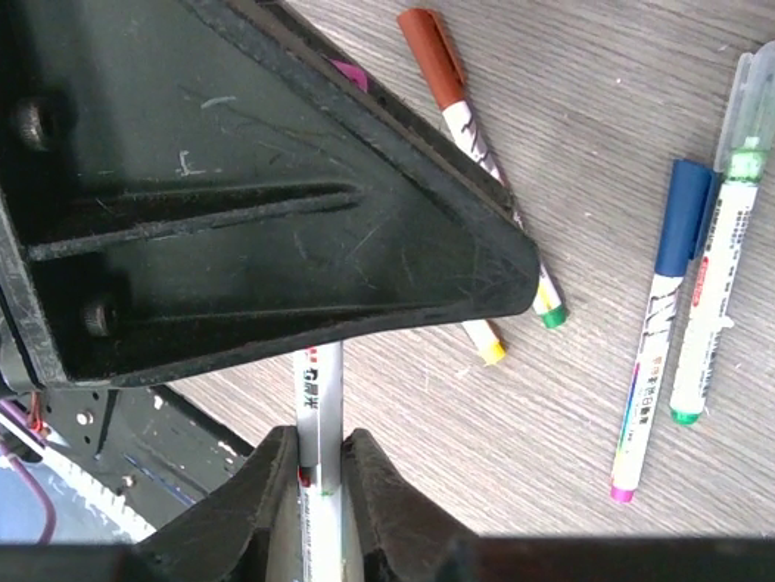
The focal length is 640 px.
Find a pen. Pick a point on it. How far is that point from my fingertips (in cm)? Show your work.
Where the fingertips would meet: at (317, 439), depth: about 14.9 cm
Pen: at (761, 87), depth: about 20.9 cm
Forward = object depth - fingertip depth = 20.9 - 14.9 = 6.0 cm
Right of the fingertips: about 14.6 cm
Down from the fingertips: about -10.9 cm
Straight-line distance = sqrt(forward^2 + right^2 + down^2) = sqrt(6.0^2 + 14.6^2 + (-10.9)^2) = 19.2 cm
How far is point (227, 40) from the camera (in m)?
0.085
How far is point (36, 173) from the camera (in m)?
0.087
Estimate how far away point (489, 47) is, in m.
0.251
